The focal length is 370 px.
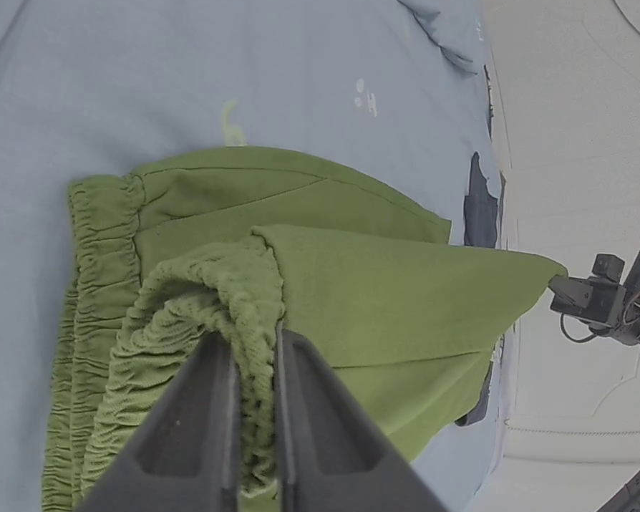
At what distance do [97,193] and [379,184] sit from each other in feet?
0.864

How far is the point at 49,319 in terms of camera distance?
0.436 ft

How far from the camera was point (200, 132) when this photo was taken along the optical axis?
0.632 ft

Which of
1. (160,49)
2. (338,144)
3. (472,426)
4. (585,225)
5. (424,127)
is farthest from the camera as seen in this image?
(585,225)

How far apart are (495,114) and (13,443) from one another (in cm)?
118.1

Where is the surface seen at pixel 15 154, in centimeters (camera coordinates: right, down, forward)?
(-12.1, -3.3, 11.4)

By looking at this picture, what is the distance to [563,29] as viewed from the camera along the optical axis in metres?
0.866

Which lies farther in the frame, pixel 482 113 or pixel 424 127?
pixel 482 113

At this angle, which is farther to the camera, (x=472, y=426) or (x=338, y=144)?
(x=472, y=426)

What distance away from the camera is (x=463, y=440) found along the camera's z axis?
2.211ft

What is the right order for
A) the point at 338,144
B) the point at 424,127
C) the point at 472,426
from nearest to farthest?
the point at 338,144
the point at 424,127
the point at 472,426

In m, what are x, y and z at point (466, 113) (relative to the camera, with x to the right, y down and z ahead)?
(0.323, -0.285, 0.742)

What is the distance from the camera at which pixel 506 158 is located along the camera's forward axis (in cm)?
98.1

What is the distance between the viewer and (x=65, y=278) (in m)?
0.138

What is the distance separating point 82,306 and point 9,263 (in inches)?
1.34

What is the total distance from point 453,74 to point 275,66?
58.2 centimetres

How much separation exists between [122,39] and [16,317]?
5.55 inches

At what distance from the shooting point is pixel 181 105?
18.1cm

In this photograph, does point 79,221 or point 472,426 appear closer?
point 79,221

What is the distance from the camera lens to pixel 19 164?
0.116 meters

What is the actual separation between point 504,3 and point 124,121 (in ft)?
4.222

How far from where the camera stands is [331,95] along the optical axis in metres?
0.306

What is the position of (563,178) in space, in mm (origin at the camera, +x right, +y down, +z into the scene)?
(640, -161, 890)
